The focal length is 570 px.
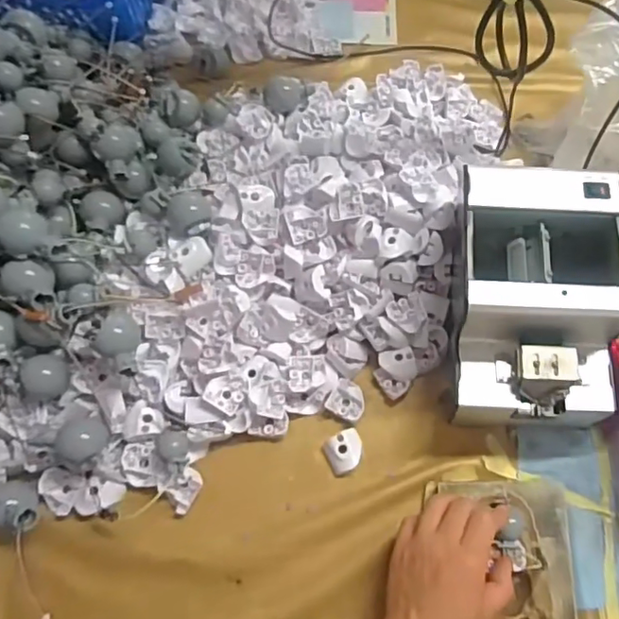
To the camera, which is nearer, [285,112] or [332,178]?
[332,178]

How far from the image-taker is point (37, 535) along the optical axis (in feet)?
1.703

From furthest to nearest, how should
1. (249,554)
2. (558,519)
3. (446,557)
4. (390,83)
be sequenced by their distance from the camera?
(390,83) → (249,554) → (558,519) → (446,557)

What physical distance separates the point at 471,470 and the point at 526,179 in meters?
0.255

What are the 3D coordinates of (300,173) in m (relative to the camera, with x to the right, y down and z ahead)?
(-0.001, -0.130, 0.534)

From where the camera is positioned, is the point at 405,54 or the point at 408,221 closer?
the point at 408,221

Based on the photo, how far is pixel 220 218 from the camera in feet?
1.779

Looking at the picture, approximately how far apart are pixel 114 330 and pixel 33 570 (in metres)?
0.197

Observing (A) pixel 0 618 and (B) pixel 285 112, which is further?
(B) pixel 285 112

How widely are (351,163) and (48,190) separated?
26.5cm

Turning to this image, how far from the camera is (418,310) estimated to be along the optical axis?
49.4 cm

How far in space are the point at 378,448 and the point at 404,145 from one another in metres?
0.280

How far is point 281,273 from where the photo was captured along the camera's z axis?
0.527m

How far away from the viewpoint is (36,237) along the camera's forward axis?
1.605ft

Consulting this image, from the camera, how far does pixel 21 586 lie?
510 millimetres

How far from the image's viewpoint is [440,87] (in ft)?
2.017

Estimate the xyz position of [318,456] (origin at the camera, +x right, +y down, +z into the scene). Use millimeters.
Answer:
(17, 124, 508)

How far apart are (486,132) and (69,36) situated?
44.3 centimetres

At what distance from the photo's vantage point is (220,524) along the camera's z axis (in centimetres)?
50.5

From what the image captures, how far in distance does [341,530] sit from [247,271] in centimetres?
23.4

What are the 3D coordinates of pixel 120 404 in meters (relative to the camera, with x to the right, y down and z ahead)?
(-0.145, 0.075, 0.518)

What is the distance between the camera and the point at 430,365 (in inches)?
20.03

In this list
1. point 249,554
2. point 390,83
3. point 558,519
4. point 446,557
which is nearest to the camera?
point 446,557
